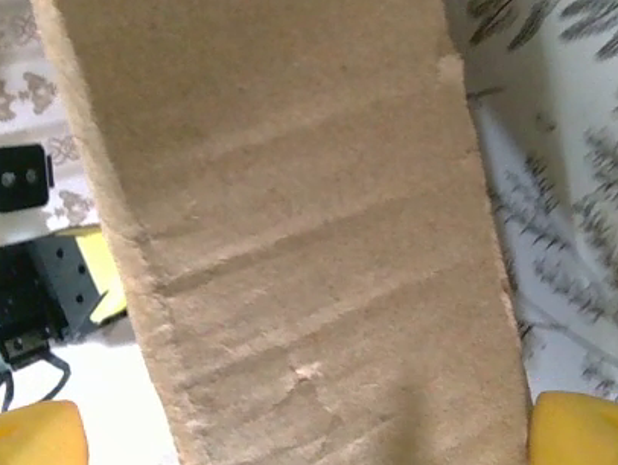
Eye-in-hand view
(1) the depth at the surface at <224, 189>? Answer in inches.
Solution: 3.0
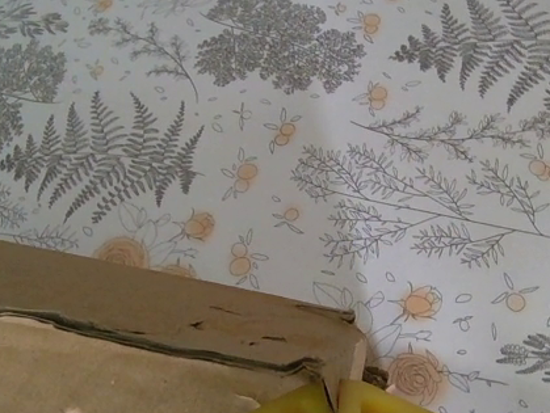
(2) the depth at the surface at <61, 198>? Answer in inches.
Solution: 14.1
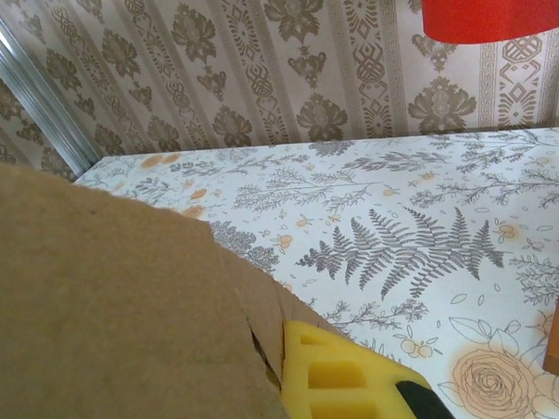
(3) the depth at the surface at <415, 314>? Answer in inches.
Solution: 9.8
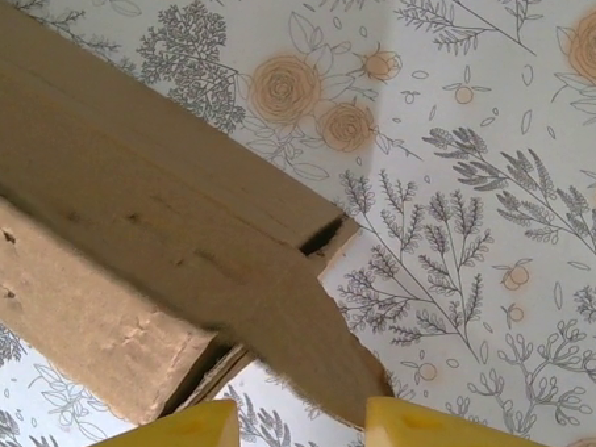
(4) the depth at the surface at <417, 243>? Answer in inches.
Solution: 10.8
